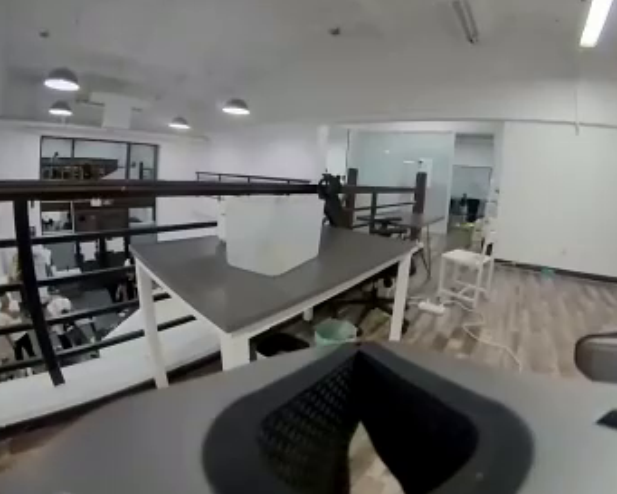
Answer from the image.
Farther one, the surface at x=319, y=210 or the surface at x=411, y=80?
The surface at x=411, y=80
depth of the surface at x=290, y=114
Roughly 5.26m
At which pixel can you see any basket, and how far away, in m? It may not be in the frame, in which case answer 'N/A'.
x=270, y=232, 0.85m
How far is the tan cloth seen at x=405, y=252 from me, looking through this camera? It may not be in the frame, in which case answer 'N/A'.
N/A
